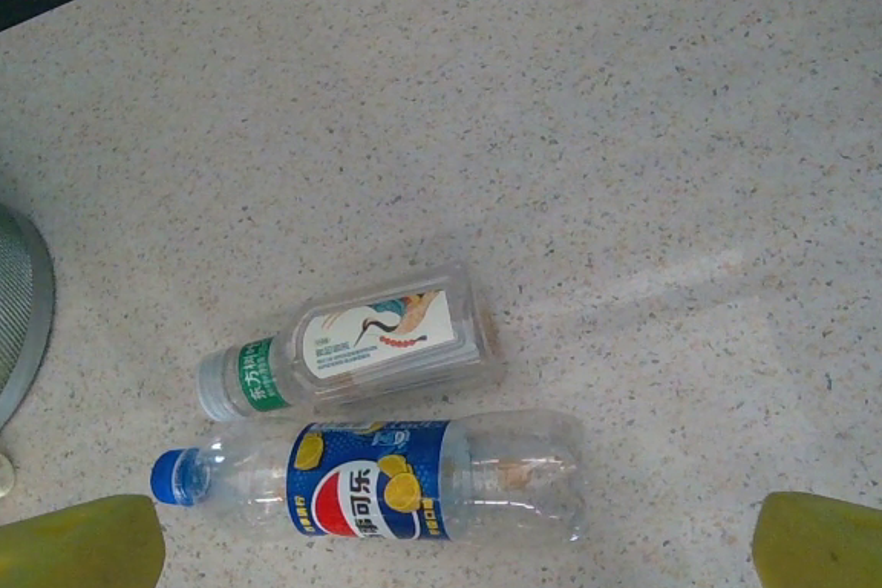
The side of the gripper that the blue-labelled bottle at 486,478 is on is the right.
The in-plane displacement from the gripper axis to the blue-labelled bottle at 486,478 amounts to 19 mm right and 152 mm down.
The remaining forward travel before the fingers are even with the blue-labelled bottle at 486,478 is 175 mm.
